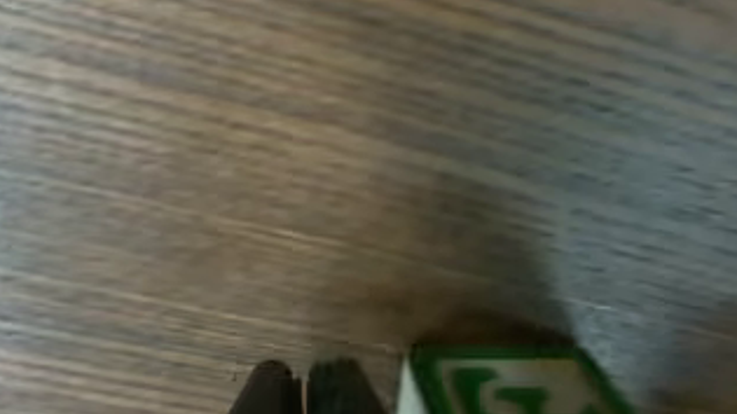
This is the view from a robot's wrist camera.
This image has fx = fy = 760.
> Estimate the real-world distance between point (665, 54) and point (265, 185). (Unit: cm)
5.8
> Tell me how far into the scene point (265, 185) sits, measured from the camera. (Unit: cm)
10.5
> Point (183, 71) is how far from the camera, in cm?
9.6
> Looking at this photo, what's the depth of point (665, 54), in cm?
10.6
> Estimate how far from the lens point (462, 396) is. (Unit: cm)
11.0
